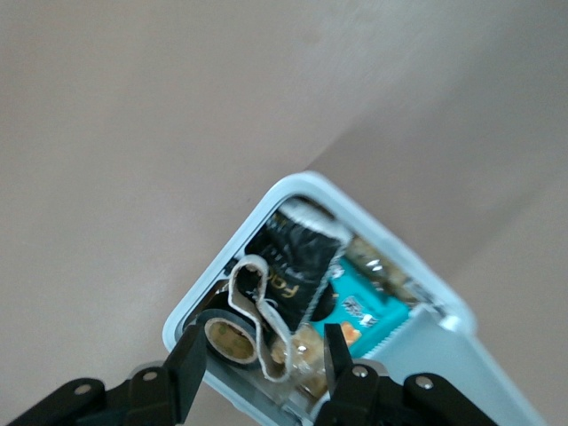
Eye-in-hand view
Prompt: Please find the distance between the tape roll at (229, 332) and the gripper's fingertips. Round it.
Response: About 3 in.

Prompt: Need depth of the teal wrapper from the camera. Round it.
Response: About 9 in.

Prompt: Is the teal wrapper to your left, gripper-wise? (yes/no)
Response: No.

